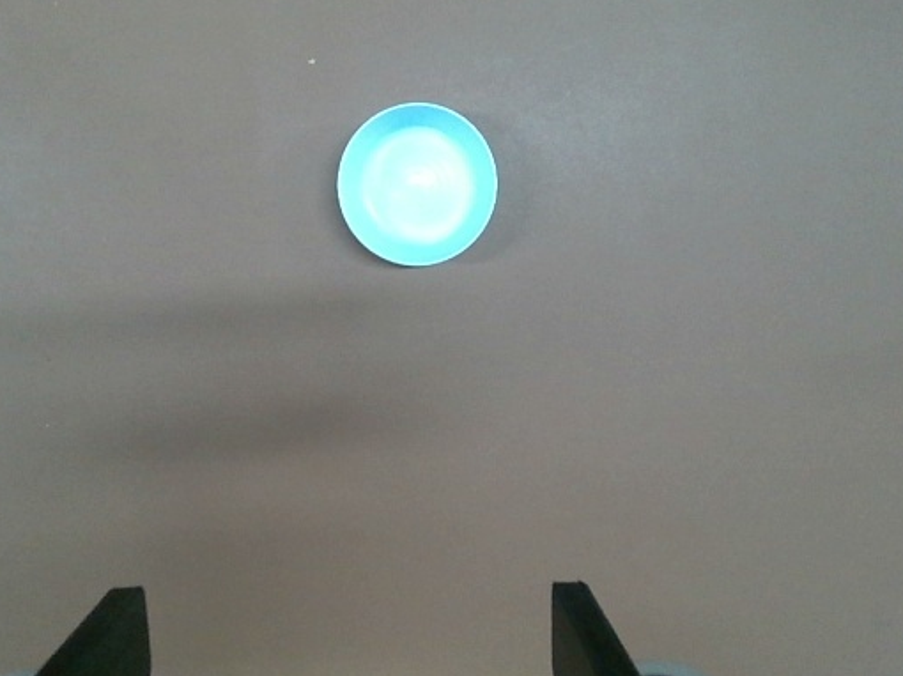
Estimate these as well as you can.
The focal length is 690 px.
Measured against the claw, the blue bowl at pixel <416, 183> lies right.
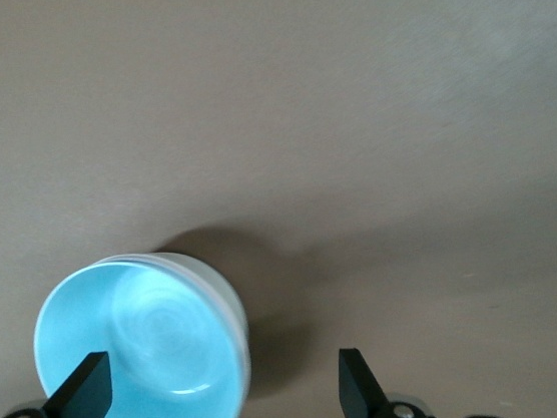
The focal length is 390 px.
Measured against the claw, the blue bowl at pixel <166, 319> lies left.
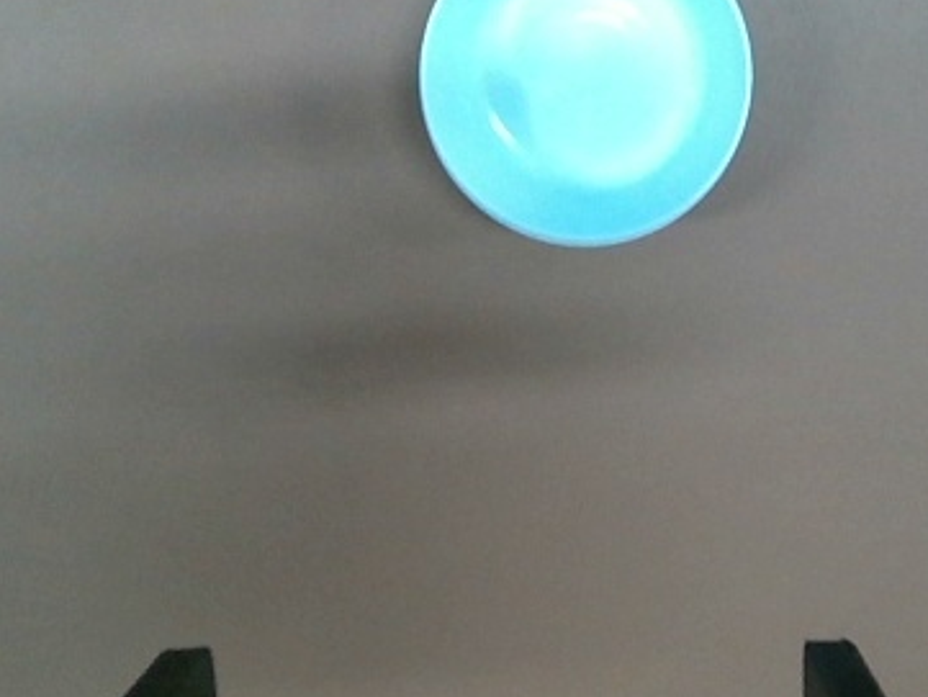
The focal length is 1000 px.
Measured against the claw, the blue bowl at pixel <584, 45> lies right.
